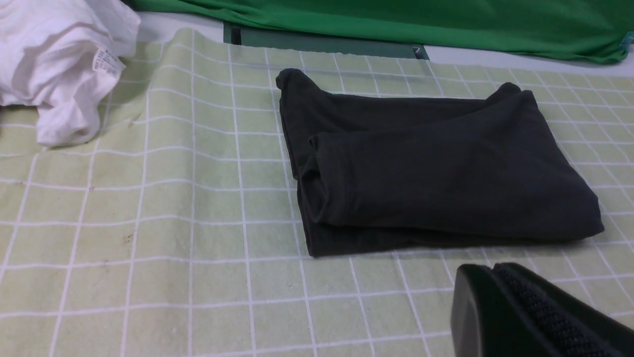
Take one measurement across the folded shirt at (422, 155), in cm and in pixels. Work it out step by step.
Physical span ~ 31.3 cm
Edge pixels: (290, 163), (558, 147)
Apparent span = sqrt((558 - 290)**2 + (163 - 147)**2) = 268 px
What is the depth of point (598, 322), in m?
0.087
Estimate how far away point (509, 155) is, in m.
0.480
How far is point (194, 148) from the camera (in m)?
0.449
